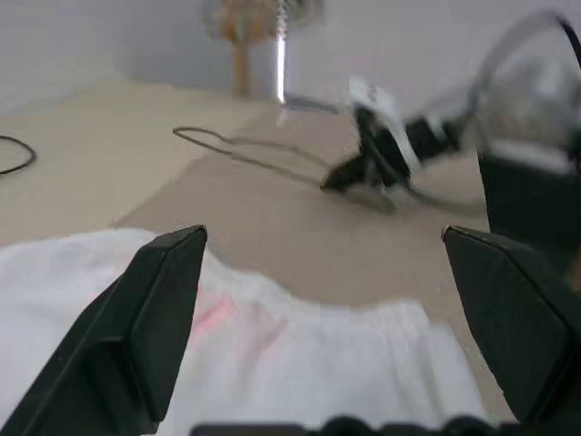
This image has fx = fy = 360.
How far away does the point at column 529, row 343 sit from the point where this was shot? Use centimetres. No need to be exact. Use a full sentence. The camera sees the point at column 529, row 343 at a depth of 7 cm.
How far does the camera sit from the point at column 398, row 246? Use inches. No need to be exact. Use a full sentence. The depth of the point at column 398, row 246 is 13 in.
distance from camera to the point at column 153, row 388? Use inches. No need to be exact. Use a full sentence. Relative to the camera, the point at column 153, row 388 sits at a depth of 3 in.
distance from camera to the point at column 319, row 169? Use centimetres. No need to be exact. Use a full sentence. The point at column 319, row 169 lies at roughly 46 cm from the camera.
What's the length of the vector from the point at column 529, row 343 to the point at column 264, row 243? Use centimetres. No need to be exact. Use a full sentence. The distance from the point at column 529, row 343 to the point at column 264, row 243 is 28 cm.
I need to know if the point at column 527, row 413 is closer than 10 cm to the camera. Yep.
